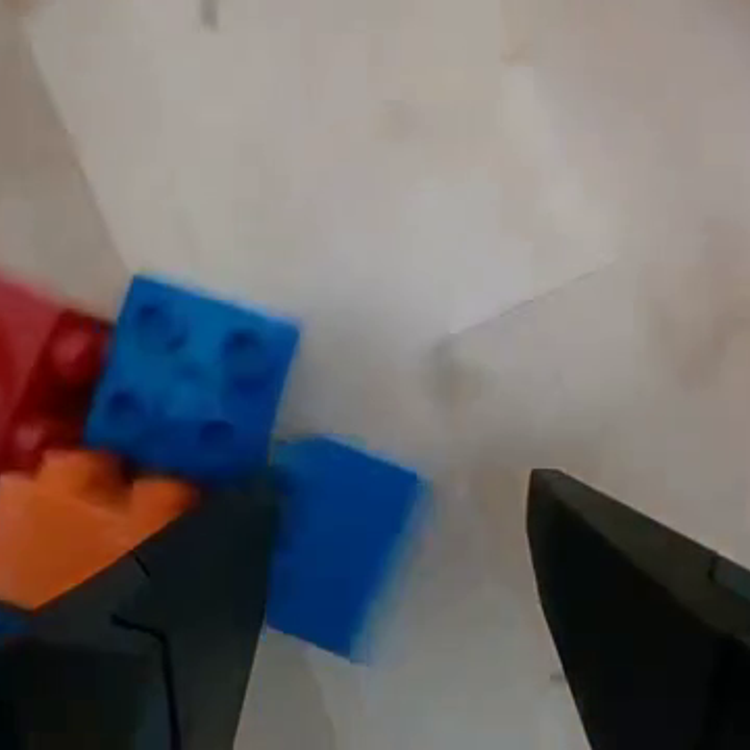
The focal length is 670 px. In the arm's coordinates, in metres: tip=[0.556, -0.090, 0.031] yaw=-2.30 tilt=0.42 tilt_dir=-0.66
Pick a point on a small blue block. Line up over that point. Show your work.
Small blue block: at (338, 546)
Going straight down, the gripper lands at: (400, 489)
Gap right in the image ≈ -0.010 m
Gap up in the image ≈ -0.009 m
Image right, in the arm's axes = (cos(yaw), sin(yaw)) = (cos(-2.30), sin(-2.30)) = (-0.666, -0.746)
Image up, in the arm's axes = (-sin(yaw), cos(yaw)) = (0.746, -0.666)
Move = gap right × image right + gap up × image up = -0.010 × (-0.666, -0.746) + (-0.009) × (0.746, -0.666) = (0.000, 0.013) m
Goal = tip + move = (0.556, -0.090) + (0.000, 0.013) = (0.556, -0.077) m
Length of the move = √(0.000² + 0.013²) = 0.013 m
Already lined up (within 0.02 m)? 0.013 < 0.02, so yes
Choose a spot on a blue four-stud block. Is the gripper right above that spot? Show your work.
Blue four-stud block: at (194, 376)
Going straight down, the gripper lands at: (400, 489)
Gap right in the image ≈ -0.037 m
Gap up in the image ≈ 0.018 m
Image right, in the arm's axes = (cos(yaw), sin(yaw)) = (cos(-2.30), sin(-2.30)) = (-0.666, -0.746)
Image up, in the arm's axes = (-sin(yaw), cos(yaw)) = (0.746, -0.666)
Move = gap right × image right + gap up × image up = -0.037 × (-0.666, -0.746) + 0.018 × (0.746, -0.666) = (0.038, 0.016) m
Goal = tip + move = (0.556, -0.090) + (0.038, 0.016) = (0.594, -0.074) m
Length of the move = √(0.038² + 0.016²) = 0.041 m
Lined up (within 0.02 m)? 0.041 ≥ 0.02, so no
